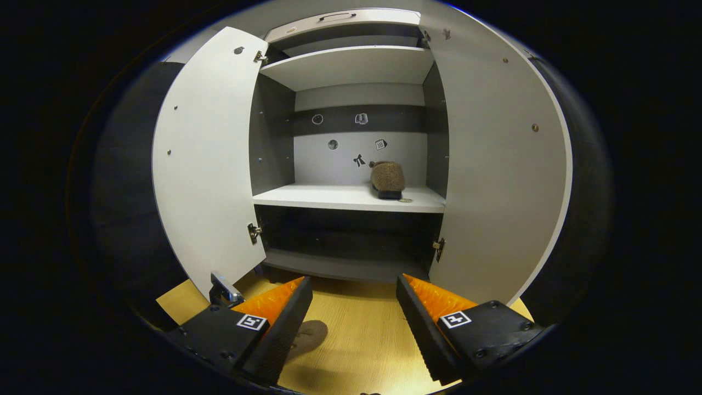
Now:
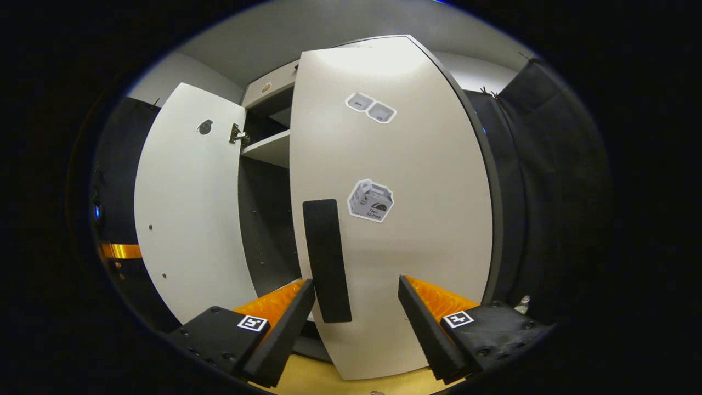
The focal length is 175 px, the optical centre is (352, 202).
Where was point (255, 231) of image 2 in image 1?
[260, 132]
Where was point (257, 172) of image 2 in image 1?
[268, 88]
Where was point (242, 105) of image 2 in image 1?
[266, 40]
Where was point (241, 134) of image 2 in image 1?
[263, 57]
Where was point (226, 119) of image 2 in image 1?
[254, 47]
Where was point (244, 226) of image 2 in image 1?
[252, 125]
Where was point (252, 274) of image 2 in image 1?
[251, 167]
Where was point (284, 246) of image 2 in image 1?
[280, 152]
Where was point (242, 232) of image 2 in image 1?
[250, 129]
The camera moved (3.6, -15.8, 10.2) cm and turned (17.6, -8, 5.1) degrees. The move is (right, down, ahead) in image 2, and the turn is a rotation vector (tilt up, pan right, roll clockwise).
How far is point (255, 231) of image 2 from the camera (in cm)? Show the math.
Same point in image 1: (260, 132)
Lens distortion: too large to triangulate
Estimated depth: about 41.0 cm
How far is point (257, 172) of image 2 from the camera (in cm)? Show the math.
Same point in image 1: (268, 88)
Lens distortion: too large to triangulate
Estimated depth: about 44.9 cm
